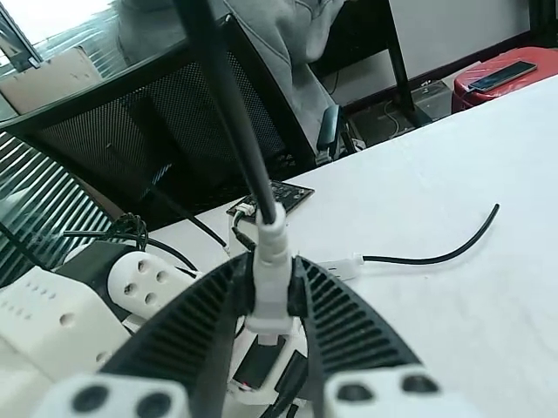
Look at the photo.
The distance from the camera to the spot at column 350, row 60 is one thousand four hundred forty-five millimetres.
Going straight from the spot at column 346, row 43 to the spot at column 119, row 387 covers one thousand four hundred eighty-seven millimetres.
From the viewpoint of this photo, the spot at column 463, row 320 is two hundred sixty-eight millimetres away.
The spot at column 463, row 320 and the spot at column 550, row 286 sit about fifty-nine millimetres from each other.
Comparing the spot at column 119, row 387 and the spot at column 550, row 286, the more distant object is the spot at column 550, row 286.
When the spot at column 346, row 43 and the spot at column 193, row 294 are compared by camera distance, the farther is the spot at column 346, row 43.
